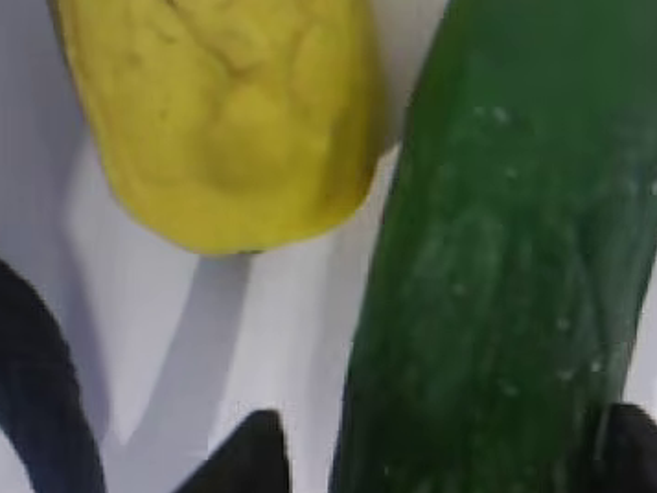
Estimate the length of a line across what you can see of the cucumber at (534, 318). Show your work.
Real size ≈ 3.4 cm
Opposite edges: (367, 284), (635, 339)
Size in pixels = √((635 − 367)² + (339 − 284)²) = 274 px
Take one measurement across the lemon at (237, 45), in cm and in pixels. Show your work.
Real size ≈ 4.1 cm
Opposite edges: (72, 74), (372, 22)
Size in pixels = √((372 − 72)² + (74 − 22)²) = 304 px
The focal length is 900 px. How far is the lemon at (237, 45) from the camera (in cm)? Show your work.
Depth = focal length × real size / size in pixels = 900 × 4.1 / 304 = 12.1 cm
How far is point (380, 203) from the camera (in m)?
0.156
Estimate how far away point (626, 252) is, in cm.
10.5
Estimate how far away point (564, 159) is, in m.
0.099
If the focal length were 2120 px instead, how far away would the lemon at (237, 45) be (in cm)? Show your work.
Depth = focal length × real size / size in pixels = 2120 × 4.1 / 304 = 28.6 cm
